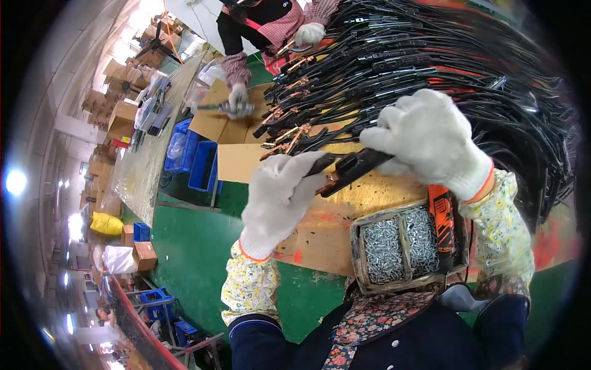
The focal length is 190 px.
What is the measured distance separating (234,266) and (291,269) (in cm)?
114.4

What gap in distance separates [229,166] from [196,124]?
0.808ft

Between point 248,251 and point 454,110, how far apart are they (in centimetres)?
30.1

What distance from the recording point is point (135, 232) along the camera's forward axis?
1.827m

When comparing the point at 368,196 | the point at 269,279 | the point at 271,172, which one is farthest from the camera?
the point at 368,196

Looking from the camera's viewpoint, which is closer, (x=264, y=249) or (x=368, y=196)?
(x=264, y=249)

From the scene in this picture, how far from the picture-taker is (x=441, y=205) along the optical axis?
27.6 cm

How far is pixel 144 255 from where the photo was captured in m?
1.673

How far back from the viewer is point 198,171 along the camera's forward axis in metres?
1.626

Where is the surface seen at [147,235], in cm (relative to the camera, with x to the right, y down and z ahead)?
(-211.9, 66.3, 191.9)

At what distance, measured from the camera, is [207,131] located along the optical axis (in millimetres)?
753

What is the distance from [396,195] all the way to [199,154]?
5.799ft

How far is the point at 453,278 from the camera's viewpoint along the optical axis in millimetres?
307

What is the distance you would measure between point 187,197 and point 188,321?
56.79 inches

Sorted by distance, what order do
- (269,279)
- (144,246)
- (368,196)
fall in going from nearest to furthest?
1. (269,279)
2. (368,196)
3. (144,246)

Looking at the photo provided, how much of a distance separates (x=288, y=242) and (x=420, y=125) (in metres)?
0.415

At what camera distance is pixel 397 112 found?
171 mm

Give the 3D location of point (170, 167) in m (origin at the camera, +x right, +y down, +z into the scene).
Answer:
(-1.558, -0.242, 1.863)

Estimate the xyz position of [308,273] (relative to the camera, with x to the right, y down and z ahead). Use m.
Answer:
(0.049, 0.595, 1.219)

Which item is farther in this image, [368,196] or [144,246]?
[144,246]

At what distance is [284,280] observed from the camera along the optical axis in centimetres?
125.0

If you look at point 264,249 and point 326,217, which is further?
point 326,217

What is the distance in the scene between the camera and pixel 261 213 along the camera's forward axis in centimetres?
21.6
